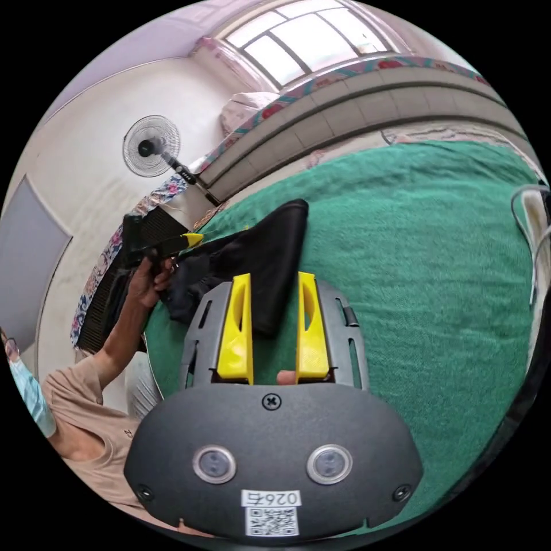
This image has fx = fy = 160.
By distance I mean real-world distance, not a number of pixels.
Input: Kindly provide the distance between the point at (171, 364) and the point at (233, 191).
Output: 167.4cm
Input: Kindly provide the distance between the point at (230, 207) and the point at (156, 377).
Output: 85.8cm
Input: Kindly provide the distance between the point at (226, 154) and the point at (254, 159).
Output: 29.0cm
Input: Tell me the distance from the viewpoint to the point at (156, 377).
Output: 41.0cm
Input: Tell me how far into the scene the point at (226, 154) sits, measured from the camera.
Output: 120.0cm
Input: Which is further off, the point at (254, 159) or the point at (167, 386)?
Output: The point at (254, 159)
Input: Which one is less deep in the scene, the point at (233, 191) or the point at (230, 207)?
Output: The point at (230, 207)
Input: Quick one: depth of the point at (171, 364)?
Output: 37.7cm
